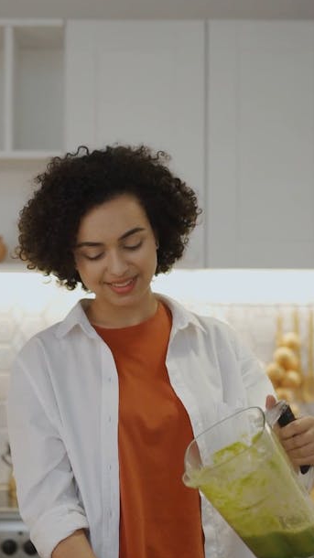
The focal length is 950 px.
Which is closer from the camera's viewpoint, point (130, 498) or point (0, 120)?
point (130, 498)

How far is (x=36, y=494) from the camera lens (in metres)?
1.73

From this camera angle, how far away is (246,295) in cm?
347

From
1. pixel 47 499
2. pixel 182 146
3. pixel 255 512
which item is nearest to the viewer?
pixel 255 512

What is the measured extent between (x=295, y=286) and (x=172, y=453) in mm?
1749

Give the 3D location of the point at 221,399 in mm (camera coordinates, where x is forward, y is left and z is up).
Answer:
(1904, -129, -242)

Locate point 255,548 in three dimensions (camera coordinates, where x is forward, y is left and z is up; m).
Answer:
(1.42, -0.15, -0.41)

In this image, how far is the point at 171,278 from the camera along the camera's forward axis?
340 cm

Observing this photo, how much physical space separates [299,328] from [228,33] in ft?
3.55

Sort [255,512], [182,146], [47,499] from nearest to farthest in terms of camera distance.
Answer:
[255,512], [47,499], [182,146]

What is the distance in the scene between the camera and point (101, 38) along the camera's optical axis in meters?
3.12

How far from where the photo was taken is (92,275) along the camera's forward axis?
1.84m

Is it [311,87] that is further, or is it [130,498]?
[311,87]

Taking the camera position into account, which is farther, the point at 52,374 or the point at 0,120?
the point at 0,120

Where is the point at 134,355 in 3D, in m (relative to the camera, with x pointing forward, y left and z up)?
(1.92, 0.05, -0.16)

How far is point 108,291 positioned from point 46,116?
5.81 feet

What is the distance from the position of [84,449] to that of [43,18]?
194 cm

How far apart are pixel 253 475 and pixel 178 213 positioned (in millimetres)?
780

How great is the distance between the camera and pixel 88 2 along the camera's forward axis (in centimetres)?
355

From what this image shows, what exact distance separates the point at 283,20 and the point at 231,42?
307 millimetres

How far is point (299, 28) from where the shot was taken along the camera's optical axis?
3.13m

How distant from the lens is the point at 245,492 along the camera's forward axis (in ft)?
4.51

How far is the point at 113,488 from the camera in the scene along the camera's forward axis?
5.82ft
